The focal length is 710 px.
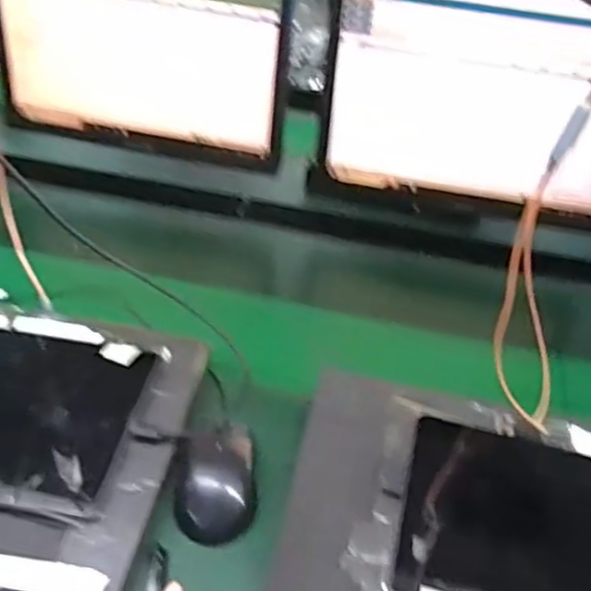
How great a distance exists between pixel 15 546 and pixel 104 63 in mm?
586

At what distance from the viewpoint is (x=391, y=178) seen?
0.851 metres

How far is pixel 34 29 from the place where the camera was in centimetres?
84.3

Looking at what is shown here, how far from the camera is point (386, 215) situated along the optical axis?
899mm

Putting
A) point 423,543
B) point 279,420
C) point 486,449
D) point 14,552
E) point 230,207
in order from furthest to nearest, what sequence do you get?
point 230,207
point 486,449
point 423,543
point 279,420
point 14,552

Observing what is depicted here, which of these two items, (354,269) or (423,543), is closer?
(423,543)

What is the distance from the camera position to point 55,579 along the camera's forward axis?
0.485m

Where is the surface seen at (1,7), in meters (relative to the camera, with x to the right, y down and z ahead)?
(-0.344, -0.337, 0.829)

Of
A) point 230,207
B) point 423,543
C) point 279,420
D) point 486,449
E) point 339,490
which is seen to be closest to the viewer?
point 339,490

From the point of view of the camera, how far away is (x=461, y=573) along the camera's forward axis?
0.859 metres

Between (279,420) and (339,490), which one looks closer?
(339,490)

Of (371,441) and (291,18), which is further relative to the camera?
(291,18)

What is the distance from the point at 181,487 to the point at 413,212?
48.2 cm

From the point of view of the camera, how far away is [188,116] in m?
0.878

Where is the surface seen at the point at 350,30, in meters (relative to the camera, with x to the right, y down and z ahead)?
(0.060, -0.284, 0.753)

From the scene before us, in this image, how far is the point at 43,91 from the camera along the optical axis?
2.906ft

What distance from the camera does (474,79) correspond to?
2.493 feet

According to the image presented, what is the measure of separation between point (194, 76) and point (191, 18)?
68mm

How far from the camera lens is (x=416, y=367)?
780 millimetres

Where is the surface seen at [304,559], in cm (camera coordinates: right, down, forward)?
(0.7, 18.8, 50.6)

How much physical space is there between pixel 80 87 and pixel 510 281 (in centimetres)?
60.1

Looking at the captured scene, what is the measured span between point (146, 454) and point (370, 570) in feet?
0.630

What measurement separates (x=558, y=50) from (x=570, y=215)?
216 mm
